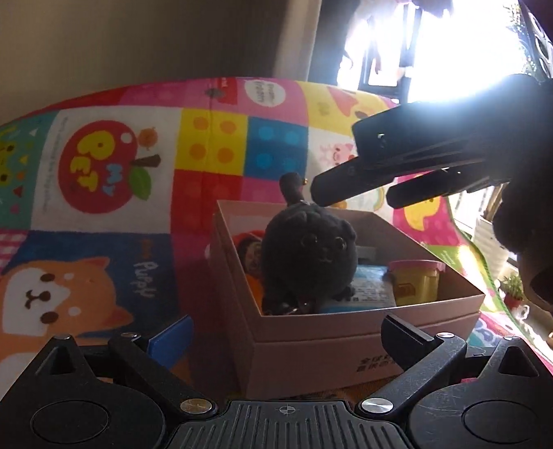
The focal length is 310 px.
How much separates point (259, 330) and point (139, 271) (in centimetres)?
19.0

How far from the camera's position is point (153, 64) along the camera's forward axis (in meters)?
1.035

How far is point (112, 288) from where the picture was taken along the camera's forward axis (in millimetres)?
251

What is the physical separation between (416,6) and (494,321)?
2.035m

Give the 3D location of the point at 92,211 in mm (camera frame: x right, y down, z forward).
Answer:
(-241, -21, 351)

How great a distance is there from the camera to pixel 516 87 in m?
0.076

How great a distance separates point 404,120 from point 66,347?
0.470 feet

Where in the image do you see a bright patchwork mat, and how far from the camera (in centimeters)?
(120, 201), 36.9 centimeters

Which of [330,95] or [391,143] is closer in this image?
[391,143]

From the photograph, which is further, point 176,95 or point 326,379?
point 176,95

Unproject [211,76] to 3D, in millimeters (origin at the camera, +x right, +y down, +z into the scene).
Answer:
(-270, -617, 1150)

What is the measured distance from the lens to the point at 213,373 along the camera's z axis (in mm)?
187

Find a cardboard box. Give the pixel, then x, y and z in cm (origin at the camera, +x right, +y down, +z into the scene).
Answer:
[326, 333], at (2.7, 6.0, 16.0)

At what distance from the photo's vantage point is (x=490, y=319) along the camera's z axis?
0.987 ft

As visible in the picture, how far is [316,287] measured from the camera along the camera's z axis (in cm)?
19.8

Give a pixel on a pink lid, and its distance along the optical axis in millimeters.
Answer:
(418,266), 241 millimeters

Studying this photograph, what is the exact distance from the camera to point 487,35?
1.484 m

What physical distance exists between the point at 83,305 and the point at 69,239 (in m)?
0.140

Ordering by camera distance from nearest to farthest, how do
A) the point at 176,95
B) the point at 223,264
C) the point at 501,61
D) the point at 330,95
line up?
the point at 223,264
the point at 176,95
the point at 330,95
the point at 501,61

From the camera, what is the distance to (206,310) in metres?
0.252
